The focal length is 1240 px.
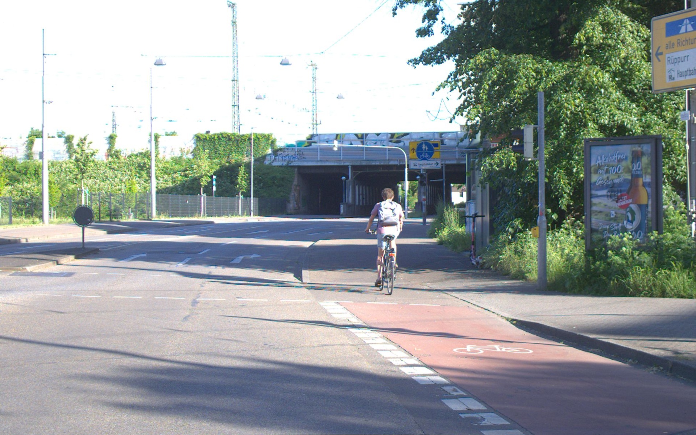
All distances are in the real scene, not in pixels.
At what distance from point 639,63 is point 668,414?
663 inches

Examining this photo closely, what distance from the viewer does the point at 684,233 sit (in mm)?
20736

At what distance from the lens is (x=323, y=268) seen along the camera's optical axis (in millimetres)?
28380

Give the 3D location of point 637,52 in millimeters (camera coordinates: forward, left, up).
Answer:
(24939, -5856, 3215)

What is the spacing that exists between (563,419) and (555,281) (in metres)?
13.6

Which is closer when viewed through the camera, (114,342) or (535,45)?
(114,342)

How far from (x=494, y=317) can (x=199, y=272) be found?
1074cm

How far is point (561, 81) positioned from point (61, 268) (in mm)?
11601

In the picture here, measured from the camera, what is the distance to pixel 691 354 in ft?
39.1

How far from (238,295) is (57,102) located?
47074 mm

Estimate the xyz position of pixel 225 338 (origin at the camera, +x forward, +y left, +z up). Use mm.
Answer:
(13853, 1343, -1388)

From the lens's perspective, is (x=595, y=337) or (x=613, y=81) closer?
(x=595, y=337)

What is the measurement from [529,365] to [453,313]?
634cm

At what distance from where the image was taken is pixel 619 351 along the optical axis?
41.9 ft

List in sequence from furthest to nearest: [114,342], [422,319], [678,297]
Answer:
[678,297]
[422,319]
[114,342]

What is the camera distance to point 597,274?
21261 millimetres

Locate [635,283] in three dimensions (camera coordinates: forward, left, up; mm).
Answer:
(20252, -4730, -1137)

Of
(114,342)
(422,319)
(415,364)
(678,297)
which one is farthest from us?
(678,297)

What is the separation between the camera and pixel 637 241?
2041 cm

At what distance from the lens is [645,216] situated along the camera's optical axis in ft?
68.7

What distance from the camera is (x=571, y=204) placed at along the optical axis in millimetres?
25111

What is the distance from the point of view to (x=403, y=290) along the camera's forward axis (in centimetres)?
2191

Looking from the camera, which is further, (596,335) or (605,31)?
(605,31)
